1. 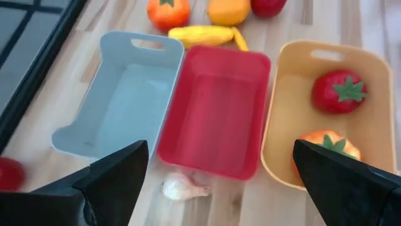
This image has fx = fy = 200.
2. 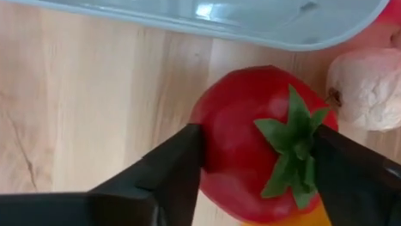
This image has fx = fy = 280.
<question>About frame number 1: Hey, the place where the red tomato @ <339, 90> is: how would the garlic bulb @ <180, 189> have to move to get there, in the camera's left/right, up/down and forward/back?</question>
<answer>21.4 cm right, 13.1 cm up and 0.5 cm forward.</answer>
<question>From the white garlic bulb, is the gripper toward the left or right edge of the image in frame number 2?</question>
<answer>Left.</answer>
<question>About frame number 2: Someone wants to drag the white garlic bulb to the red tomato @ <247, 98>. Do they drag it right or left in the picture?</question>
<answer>Left.</answer>
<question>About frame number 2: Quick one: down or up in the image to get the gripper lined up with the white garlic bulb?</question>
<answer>Up.</answer>
